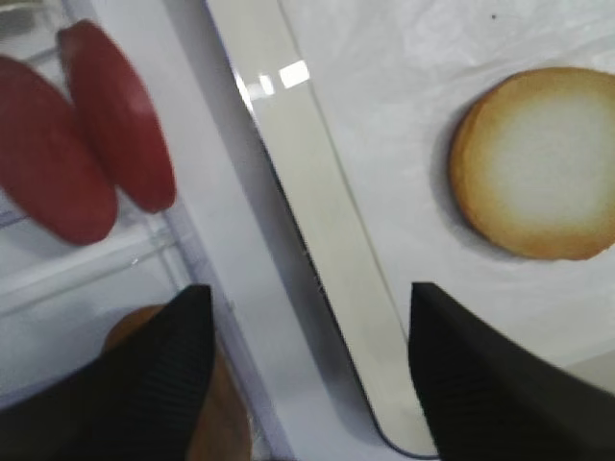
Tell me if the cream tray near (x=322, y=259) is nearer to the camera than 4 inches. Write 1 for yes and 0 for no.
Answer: 0
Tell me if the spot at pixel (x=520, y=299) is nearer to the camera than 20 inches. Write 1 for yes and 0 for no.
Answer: 1
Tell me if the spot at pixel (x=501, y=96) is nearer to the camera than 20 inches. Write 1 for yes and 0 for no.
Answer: 1
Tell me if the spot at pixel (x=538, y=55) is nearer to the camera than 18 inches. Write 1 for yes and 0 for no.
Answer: 1
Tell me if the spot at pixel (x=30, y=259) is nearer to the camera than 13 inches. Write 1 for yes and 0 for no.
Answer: 1
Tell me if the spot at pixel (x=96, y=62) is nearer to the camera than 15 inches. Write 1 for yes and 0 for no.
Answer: 1
